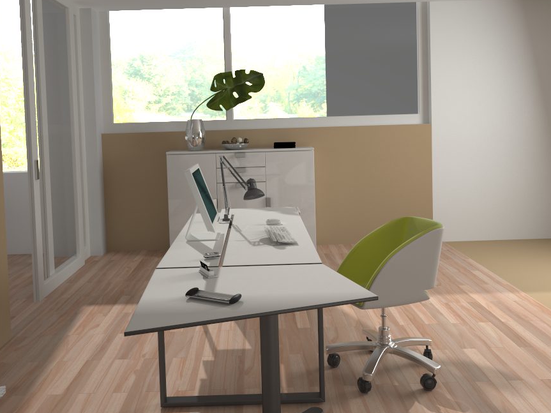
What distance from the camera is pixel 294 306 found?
2136mm

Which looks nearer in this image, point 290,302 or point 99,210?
point 290,302

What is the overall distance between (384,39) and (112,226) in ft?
12.0

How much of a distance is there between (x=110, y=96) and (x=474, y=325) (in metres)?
4.33

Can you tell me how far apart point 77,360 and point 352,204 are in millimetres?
3617

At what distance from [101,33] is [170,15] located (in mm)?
783

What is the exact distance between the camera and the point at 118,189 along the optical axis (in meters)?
6.14

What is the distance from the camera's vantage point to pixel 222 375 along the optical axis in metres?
3.18

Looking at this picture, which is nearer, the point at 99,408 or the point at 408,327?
the point at 99,408

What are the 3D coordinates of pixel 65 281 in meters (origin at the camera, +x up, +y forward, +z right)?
(-0.67, 5.07, -1.88)

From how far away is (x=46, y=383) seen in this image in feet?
10.2

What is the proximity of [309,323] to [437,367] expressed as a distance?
1151 mm

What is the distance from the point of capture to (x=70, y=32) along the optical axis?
17.2ft

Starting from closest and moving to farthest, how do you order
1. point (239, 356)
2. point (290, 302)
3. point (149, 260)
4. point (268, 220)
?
1. point (290, 302)
2. point (239, 356)
3. point (268, 220)
4. point (149, 260)

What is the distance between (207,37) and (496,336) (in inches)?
163

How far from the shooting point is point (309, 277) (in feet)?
8.19

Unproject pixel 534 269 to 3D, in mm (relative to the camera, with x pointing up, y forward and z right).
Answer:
(-551, 5150, 2293)

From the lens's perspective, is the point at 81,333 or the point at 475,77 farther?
the point at 475,77

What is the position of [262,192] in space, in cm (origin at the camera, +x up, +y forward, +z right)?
(9, 357, -9)

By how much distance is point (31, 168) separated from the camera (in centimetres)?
436

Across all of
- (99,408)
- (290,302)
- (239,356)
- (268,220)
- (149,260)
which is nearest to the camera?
(290,302)

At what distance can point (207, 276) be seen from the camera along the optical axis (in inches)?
99.8

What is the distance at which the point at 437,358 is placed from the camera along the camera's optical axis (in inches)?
132
